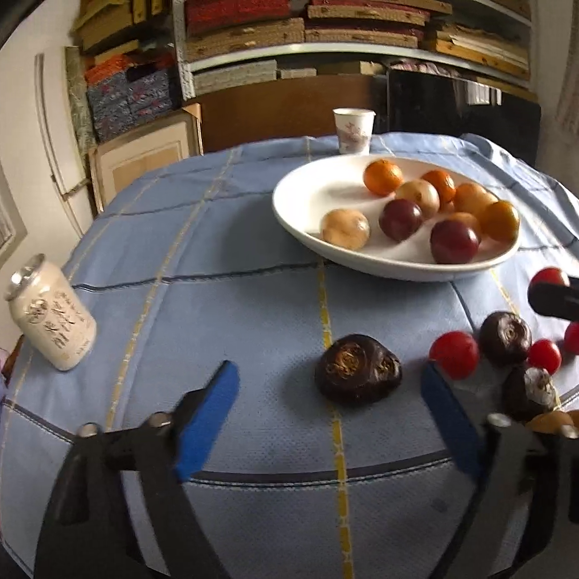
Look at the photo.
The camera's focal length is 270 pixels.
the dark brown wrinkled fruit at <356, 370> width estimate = 4.2 centimeters
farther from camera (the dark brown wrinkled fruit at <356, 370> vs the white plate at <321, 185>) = The white plate
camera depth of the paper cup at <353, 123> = 40.3 centimeters
